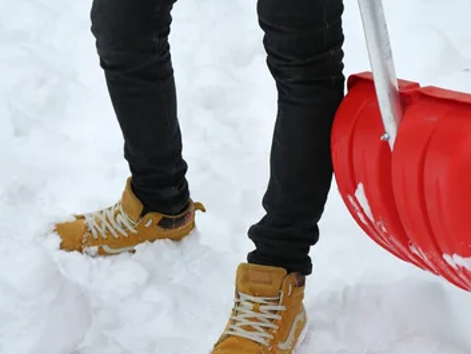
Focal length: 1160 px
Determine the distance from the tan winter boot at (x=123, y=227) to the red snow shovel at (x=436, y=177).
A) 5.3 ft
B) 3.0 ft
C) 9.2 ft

B) 3.0 ft

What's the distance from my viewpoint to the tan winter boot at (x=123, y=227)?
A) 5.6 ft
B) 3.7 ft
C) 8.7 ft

C) 8.7 ft

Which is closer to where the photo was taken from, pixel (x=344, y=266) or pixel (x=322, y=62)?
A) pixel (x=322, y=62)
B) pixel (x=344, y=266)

A) pixel (x=322, y=62)

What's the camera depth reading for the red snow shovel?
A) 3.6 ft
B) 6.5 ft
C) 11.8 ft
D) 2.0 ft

B) 6.5 ft

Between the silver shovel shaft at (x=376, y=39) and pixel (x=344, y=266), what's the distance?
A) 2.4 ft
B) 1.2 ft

A) 2.4 ft

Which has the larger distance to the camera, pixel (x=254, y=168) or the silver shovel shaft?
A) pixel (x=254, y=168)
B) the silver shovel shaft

A) pixel (x=254, y=168)

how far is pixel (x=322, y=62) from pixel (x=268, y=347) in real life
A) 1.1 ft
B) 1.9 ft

B) 1.9 ft

